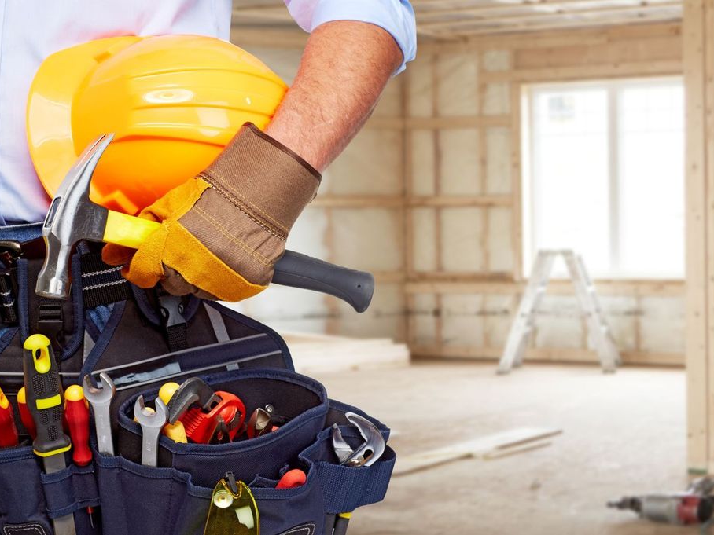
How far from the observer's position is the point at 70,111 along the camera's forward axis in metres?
1.12

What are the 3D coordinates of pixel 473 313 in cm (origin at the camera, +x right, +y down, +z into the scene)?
(119, 46, 1056)

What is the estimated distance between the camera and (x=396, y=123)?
34.9 ft

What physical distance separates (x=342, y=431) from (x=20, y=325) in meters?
0.36

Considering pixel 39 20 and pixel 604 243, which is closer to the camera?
pixel 39 20

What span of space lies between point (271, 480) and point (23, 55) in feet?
1.81

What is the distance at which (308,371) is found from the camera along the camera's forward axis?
361 inches

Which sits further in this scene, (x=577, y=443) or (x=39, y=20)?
(x=577, y=443)

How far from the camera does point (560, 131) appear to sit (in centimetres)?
1016

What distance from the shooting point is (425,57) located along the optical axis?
34.6 ft

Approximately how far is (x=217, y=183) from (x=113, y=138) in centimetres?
13

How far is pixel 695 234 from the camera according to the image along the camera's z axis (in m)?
5.24

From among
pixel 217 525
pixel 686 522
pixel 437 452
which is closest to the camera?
pixel 217 525

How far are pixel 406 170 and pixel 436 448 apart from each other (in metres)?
5.07

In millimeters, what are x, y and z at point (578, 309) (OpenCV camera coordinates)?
(2153, 405, 10054)

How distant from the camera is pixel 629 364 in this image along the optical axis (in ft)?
32.1

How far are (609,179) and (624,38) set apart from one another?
1.32m

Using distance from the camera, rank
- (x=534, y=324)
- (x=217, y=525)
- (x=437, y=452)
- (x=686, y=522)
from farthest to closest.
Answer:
(x=534, y=324), (x=437, y=452), (x=686, y=522), (x=217, y=525)

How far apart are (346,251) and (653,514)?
6.24m

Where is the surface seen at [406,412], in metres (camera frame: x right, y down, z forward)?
(0.35, 1.04, 7.47)

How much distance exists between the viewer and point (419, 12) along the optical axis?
29.2ft

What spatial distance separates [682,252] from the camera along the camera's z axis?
9.67m

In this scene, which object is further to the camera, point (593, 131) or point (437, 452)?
point (593, 131)
